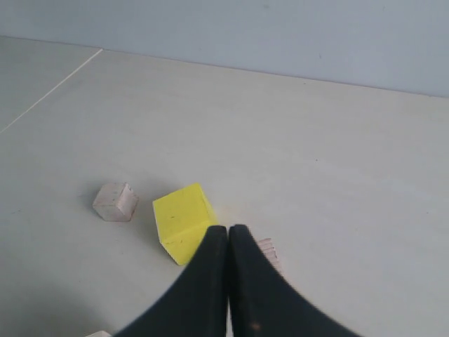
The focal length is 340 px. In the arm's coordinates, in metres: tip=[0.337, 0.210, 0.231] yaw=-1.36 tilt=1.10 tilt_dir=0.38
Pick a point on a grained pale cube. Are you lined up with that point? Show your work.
Grained pale cube: pixel (116, 200)
Spot straight below the gripper: below the image
Error right in the image ≈ -0.223 m
Error up in the image ≈ 0.208 m
Image right, in the arm's axes = (cos(yaw), sin(yaw)) = (cos(-1.36), sin(-1.36)) = (0.209, -0.978)
Image up, in the arm's axes = (-sin(yaw), cos(yaw)) = (0.978, 0.209)
Move = error right · image right + error up · image up = -0.223 · (0.209, -0.978) + 0.208 · (0.978, 0.209) = (0.157, 0.262) m
Goal = tip + move = (0.337, 0.210) + (0.157, 0.262) = (0.494, 0.472) m
Distance to move = √(0.157² + 0.262²) = 0.305 m
Lined up (within 0.02 m)? 0.305 ≥ 0.02, so no
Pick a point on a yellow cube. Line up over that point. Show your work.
Yellow cube: pixel (184, 214)
Spot straight below the gripper: below the image
Error right in the image ≈ -0.109 m
Error up in the image ≈ 0.151 m
Image right, in the arm's axes = (cos(yaw), sin(yaw)) = (cos(-1.36), sin(-1.36)) = (0.209, -0.978)
Image up, in the arm's axes = (-sin(yaw), cos(yaw)) = (0.978, 0.209)
Move = error right · image right + error up · image up = -0.109 · (0.209, -0.978) + 0.151 · (0.978, 0.209) = (0.125, 0.138) m
Goal = tip + move = (0.337, 0.210) + (0.125, 0.138) = (0.462, 0.348) m
Distance to move = √(0.125² + 0.138²) = 0.186 m
Lined up before the move (within 0.02 m)? 0.186 ≥ 0.02, so no
